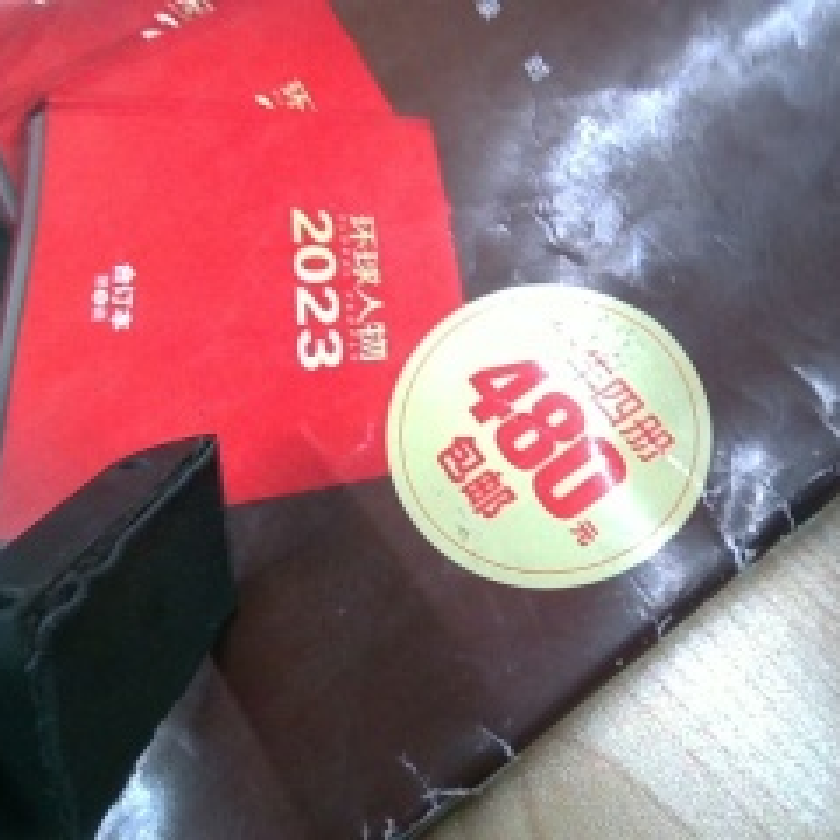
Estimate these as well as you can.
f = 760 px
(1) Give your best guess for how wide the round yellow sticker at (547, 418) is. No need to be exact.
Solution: 43 mm
